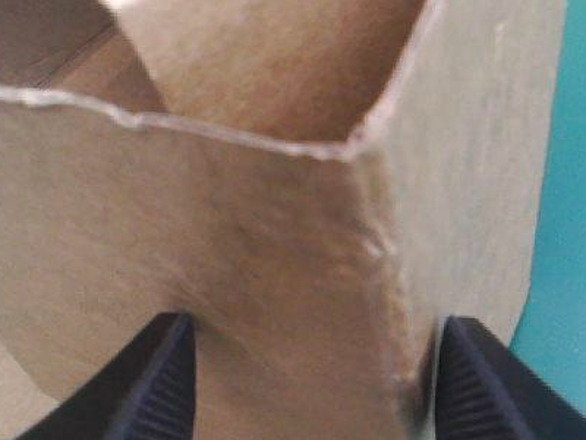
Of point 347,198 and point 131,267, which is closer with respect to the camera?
point 347,198

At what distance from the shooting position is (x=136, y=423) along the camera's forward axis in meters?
0.09

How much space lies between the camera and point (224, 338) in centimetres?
12.5

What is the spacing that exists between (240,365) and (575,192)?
0.564ft

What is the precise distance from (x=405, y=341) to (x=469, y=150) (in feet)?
0.11

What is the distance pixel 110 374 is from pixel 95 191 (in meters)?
0.03

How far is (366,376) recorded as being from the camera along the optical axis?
0.11 m

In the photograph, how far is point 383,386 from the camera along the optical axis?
0.364ft

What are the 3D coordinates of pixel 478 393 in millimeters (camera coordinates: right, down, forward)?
(25, 23, 98)

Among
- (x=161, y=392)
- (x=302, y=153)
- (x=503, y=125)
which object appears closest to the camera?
(x=302, y=153)

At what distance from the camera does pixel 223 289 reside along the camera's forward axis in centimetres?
11.1

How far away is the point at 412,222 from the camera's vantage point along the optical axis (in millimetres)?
92

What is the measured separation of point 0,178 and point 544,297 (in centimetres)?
18.6

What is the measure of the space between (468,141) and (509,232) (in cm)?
7.2

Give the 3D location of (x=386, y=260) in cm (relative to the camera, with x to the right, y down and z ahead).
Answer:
(1.1, 0.5, 8.8)

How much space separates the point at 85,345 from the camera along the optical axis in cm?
16.8

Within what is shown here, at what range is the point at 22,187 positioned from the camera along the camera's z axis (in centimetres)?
11.6

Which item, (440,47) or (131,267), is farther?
(131,267)

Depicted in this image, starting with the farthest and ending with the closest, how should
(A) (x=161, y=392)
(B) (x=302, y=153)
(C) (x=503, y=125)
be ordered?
(C) (x=503, y=125)
(A) (x=161, y=392)
(B) (x=302, y=153)

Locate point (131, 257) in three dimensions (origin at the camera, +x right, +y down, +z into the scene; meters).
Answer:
(-0.026, 0.006, 0.118)

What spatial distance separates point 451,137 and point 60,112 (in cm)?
5.3

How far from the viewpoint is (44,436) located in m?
0.08

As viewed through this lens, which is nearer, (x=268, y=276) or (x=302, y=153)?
(x=302, y=153)
